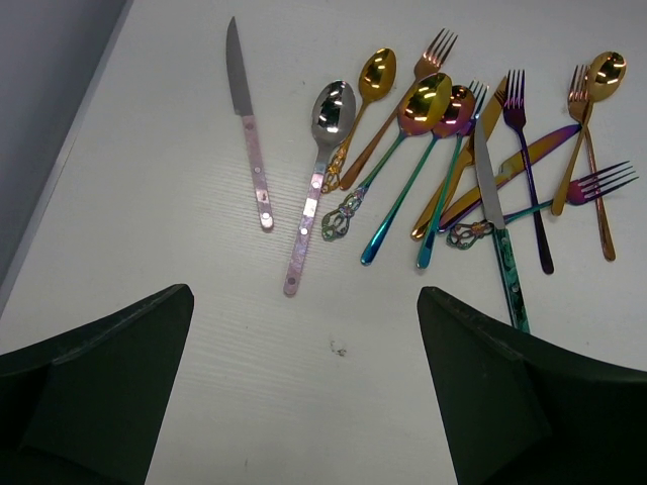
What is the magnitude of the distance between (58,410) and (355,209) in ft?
1.043

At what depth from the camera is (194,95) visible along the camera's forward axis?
38.7 cm

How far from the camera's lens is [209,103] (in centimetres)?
38.7

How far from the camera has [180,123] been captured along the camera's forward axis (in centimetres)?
37.9

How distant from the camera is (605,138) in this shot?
1.370ft

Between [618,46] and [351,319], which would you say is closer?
[351,319]

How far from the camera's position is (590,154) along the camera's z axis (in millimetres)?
409

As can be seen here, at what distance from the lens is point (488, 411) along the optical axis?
88mm

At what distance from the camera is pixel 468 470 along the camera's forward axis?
0.101 m

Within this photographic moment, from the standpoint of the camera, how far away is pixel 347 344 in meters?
0.345

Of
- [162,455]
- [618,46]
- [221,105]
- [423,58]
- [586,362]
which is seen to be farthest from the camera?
[618,46]

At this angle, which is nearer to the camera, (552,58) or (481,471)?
(481,471)

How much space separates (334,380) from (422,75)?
31.9 cm

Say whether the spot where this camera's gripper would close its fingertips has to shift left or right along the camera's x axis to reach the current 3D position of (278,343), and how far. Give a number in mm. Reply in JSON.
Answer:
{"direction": "left", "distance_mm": 30}

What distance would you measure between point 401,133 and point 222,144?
176 mm

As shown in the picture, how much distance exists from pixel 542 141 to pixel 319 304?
0.946 ft

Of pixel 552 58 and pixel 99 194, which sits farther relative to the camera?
pixel 552 58

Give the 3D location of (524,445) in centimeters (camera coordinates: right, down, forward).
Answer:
(3.8, 3.7, 7.3)

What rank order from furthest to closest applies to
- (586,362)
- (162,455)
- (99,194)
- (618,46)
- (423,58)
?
(618,46) → (423,58) → (99,194) → (162,455) → (586,362)

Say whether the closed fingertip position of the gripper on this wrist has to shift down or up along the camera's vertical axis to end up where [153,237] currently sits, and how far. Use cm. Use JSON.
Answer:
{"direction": "up", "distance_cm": 2.7}

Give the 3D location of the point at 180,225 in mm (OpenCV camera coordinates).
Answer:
(-126, -21, 356)

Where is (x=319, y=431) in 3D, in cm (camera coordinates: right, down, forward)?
(0.0, 15.2, 32.6)

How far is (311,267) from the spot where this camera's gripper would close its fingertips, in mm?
208

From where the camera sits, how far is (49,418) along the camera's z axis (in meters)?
0.072

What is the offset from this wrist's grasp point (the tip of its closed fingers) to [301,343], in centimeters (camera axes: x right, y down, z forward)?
(-1.0, 6.5, 19.2)

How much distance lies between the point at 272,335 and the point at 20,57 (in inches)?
12.42

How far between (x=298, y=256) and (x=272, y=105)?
156mm
